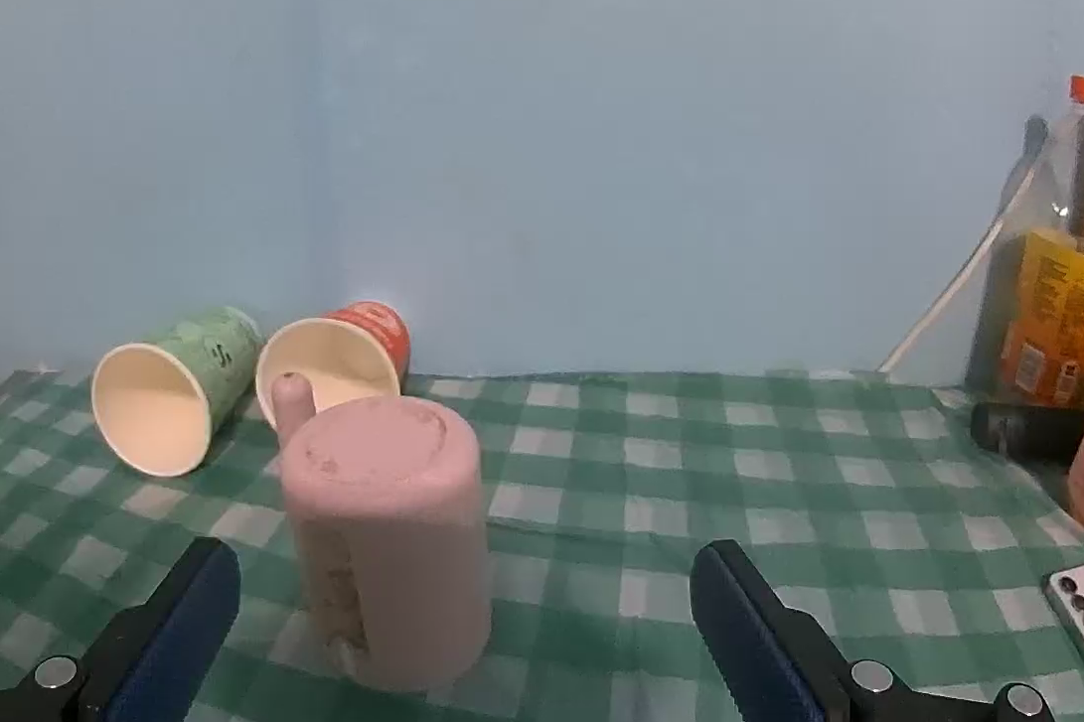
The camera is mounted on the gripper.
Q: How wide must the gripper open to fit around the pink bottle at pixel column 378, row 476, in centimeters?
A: 6.2 cm.
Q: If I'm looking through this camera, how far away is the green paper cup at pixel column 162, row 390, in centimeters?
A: 38.6 cm.
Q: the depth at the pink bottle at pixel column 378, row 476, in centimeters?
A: 18.2 cm.
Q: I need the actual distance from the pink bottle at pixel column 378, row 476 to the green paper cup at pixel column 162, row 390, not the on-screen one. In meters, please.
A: 0.274 m.
